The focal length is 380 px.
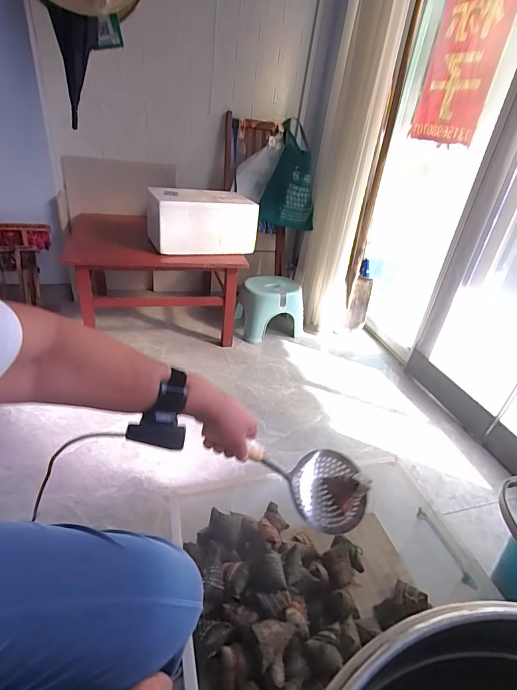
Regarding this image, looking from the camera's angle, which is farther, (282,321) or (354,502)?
(282,321)

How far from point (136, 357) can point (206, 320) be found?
4.746 feet

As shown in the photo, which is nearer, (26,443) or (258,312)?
(26,443)

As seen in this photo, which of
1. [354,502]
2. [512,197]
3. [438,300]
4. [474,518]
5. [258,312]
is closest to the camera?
[354,502]

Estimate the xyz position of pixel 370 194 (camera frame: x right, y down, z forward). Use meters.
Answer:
(0.519, -0.698, 1.756)

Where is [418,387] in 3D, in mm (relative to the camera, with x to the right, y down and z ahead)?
(687, 184, 1627)

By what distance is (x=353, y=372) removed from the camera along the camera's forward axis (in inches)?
67.30

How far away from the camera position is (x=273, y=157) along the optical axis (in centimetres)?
200.9

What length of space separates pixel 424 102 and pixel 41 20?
150.9 centimetres

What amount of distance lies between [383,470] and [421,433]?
505 millimetres

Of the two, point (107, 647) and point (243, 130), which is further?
point (243, 130)

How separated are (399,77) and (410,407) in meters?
1.273

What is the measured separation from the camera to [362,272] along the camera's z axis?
1.986 meters

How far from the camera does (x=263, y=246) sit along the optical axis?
2.091 meters

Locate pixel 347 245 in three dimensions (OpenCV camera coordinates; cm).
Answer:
(45.8, -51.3, 195.3)

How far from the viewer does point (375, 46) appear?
134.2 centimetres

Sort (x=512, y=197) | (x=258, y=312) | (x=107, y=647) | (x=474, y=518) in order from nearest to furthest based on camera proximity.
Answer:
(x=107, y=647) < (x=474, y=518) < (x=512, y=197) < (x=258, y=312)

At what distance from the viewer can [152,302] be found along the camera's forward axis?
4.989ft

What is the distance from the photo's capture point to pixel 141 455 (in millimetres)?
1144

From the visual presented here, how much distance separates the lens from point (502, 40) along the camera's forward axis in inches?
48.81

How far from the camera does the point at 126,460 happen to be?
115.0 cm

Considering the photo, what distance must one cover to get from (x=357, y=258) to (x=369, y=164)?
0.429 m

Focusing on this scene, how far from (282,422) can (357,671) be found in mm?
1088
